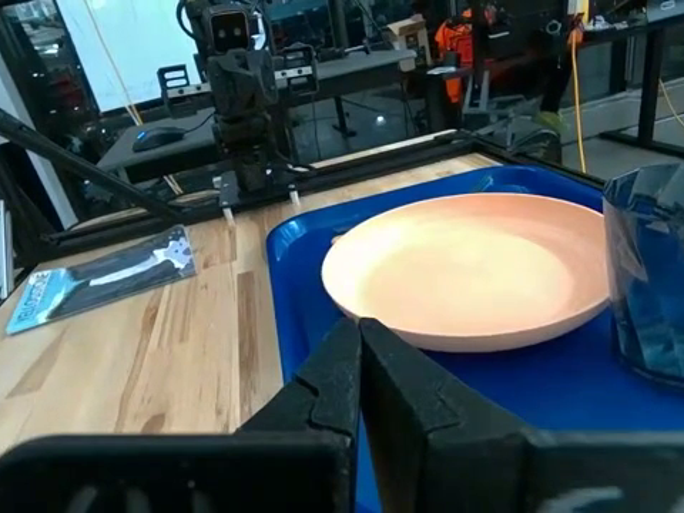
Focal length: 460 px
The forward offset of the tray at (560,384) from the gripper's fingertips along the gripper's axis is 15.0 cm.
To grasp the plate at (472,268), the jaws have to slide right.
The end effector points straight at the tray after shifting 14.2 cm to the right and 12.2 cm down.
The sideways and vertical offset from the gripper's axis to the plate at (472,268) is 13.0 cm to the right and 10.3 cm down.
